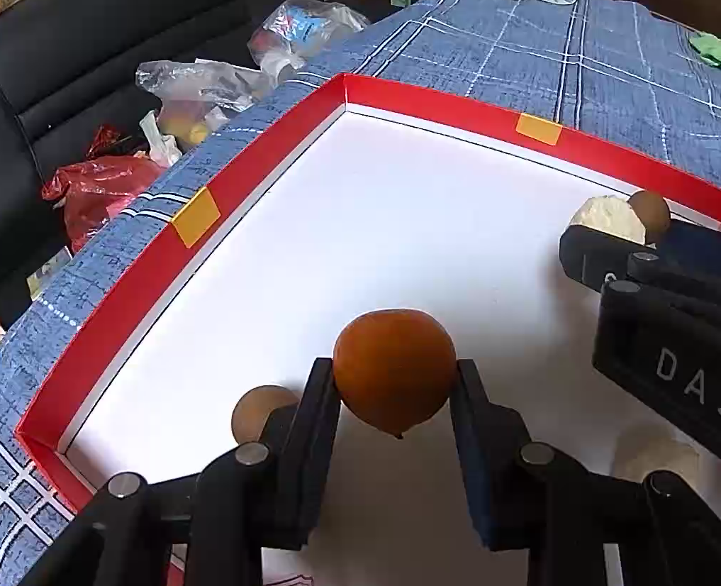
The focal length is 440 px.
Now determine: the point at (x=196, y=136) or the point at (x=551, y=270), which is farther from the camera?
The point at (x=196, y=136)
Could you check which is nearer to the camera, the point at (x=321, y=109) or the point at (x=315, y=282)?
The point at (x=315, y=282)
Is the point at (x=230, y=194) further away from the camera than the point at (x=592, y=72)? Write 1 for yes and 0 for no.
0
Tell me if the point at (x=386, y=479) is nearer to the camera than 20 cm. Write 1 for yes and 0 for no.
1
